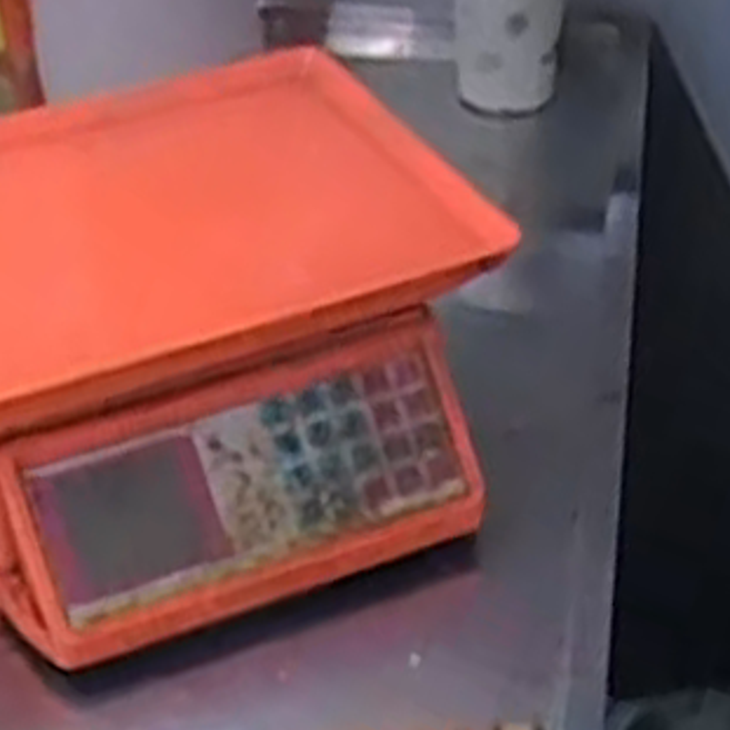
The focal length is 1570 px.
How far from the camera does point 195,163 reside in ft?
2.75

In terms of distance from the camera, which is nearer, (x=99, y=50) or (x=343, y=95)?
(x=343, y=95)

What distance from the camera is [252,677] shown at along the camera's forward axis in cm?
69.3

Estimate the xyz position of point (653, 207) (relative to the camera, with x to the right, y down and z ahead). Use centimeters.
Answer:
(24.5, -13.4, 133.1)

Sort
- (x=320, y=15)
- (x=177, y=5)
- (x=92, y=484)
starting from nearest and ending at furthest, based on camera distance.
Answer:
(x=92, y=484), (x=177, y=5), (x=320, y=15)

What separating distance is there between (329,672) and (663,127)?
2.315 feet

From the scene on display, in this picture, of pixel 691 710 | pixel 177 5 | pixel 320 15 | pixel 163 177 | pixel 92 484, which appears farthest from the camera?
pixel 320 15

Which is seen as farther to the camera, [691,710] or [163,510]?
[163,510]

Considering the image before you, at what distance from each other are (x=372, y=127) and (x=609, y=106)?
1.661ft

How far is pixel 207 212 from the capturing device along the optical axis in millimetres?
831

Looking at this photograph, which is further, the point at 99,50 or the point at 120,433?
the point at 99,50

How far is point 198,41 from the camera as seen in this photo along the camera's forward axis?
1.09 m

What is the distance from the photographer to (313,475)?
2.342ft

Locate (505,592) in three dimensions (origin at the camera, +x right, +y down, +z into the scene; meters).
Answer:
(0.065, 0.106, 0.726)

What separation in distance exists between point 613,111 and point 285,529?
68.9 centimetres

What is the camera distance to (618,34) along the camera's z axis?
1233 millimetres

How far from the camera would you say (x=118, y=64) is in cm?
109.6

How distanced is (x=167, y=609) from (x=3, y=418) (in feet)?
0.35

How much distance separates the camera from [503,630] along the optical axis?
71.3cm

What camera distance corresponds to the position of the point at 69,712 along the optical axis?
70.0 centimetres

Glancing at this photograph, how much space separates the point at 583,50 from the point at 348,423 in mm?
651

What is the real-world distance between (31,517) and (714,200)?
77.4 cm

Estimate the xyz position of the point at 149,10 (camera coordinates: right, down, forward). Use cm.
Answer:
(-14.0, -23.2, 107.1)
